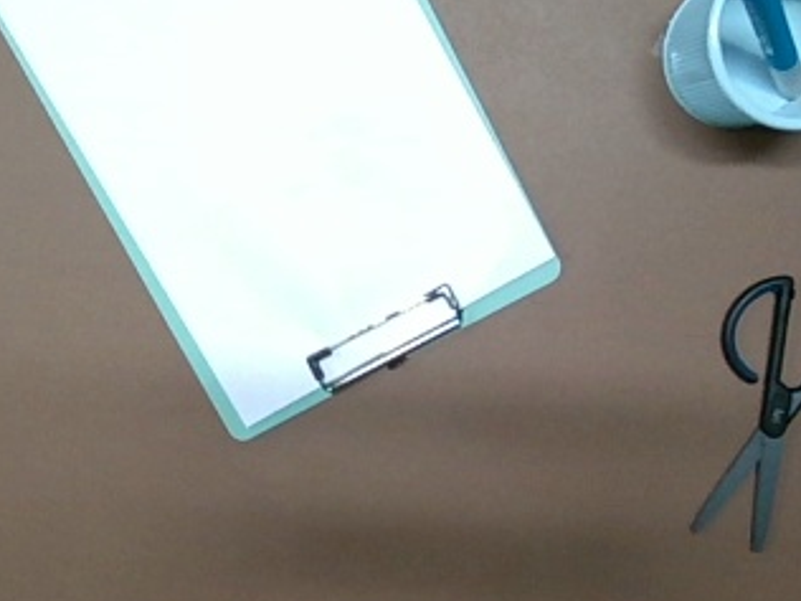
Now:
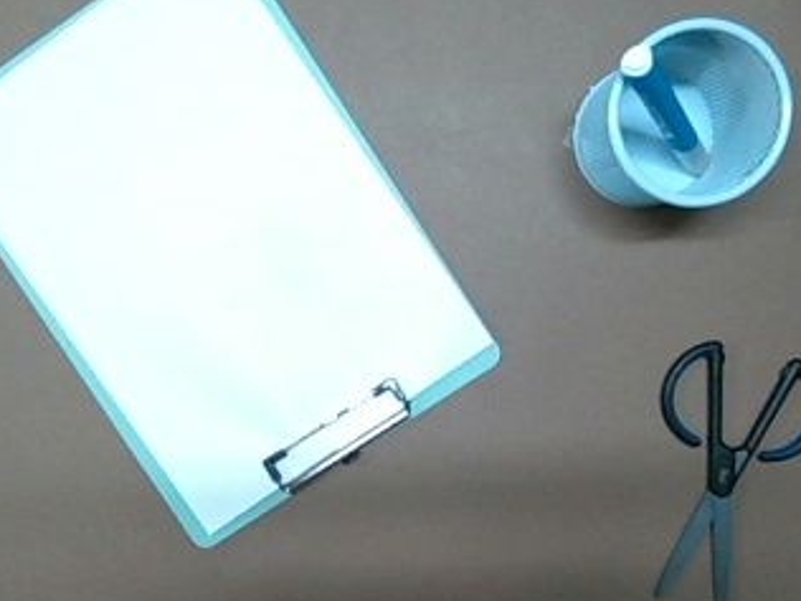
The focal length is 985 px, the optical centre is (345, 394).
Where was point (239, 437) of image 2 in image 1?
[285, 332]
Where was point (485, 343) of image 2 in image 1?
[546, 257]
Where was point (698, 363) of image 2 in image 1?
[765, 298]
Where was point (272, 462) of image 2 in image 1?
[316, 360]
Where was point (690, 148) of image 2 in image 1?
[789, 67]
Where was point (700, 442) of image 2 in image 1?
[757, 379]
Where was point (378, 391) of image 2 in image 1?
[431, 297]
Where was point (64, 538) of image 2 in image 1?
[100, 418]
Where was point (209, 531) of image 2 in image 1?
[246, 424]
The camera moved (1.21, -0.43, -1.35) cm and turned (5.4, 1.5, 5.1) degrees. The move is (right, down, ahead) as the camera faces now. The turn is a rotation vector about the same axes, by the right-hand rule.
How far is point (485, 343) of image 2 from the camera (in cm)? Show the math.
In image 1: (546, 257)
Lens distortion: small
With the camera's turn undone = (546, 257) rotated by (-5.4, -1.5, -5.1) degrees = (509, 335)
Disparity in x = 509 - 485 = 24 px
Pixels from centre = 509 - 345 = 164 px
Depth = (focal length · move right - pixels from centre · move ahead) / disparity = (985 · 1.21 - 164 · (-1.35)) / 24 = (1191.85 - (-221.4)) / 24 = 1413.25 / 24 = 58.9 cm
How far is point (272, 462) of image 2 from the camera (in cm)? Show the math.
In image 1: (316, 360)
Lens distortion: small
With the camera's turn undone = (316, 360) rotated by (-5.4, -1.5, -5.1) degrees = (291, 457)
Disparity in x = 291 - 272 = 19 px
Pixels from centre = 291 - 345 = -54 px
Depth = (focal length · move right - pixels from centre · move ahead) / disparity = (985 · 1.21 - (-54) · (-1.35)) / 19 = (1191.85 - 72.9) / 19 = 1118.95 / 19 = 58.9 cm
